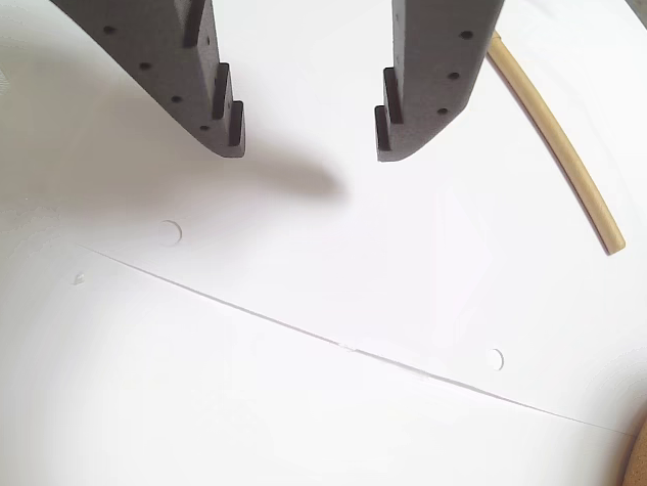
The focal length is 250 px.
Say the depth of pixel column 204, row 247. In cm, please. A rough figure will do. 11 centimeters
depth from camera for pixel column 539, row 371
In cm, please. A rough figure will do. 14 centimeters
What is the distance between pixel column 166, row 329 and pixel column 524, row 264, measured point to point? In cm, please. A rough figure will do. 19 centimeters
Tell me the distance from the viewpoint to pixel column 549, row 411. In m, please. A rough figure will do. 0.14 meters
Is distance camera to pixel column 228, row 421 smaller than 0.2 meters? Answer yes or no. yes
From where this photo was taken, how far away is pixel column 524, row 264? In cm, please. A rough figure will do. 16 centimeters
